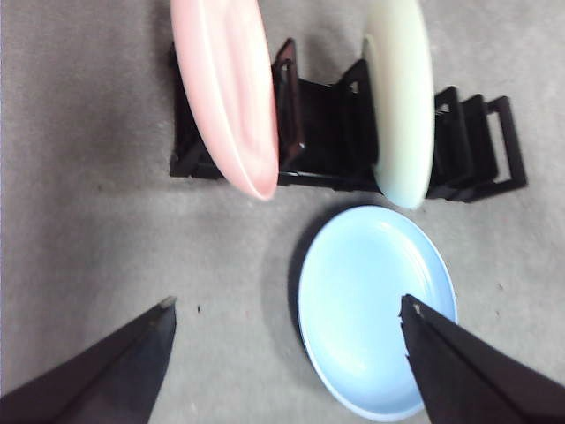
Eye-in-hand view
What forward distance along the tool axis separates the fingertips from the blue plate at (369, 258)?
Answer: 277 mm.
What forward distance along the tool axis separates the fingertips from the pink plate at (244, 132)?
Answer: 221 mm.
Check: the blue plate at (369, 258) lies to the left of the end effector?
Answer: No.
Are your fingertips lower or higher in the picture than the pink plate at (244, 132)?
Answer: Lower.
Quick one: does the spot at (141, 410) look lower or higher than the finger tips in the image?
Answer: Lower.
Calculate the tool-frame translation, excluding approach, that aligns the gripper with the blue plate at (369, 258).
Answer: Right: 84 mm, down: 124 mm.
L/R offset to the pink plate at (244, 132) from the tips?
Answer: Left: 37 mm.
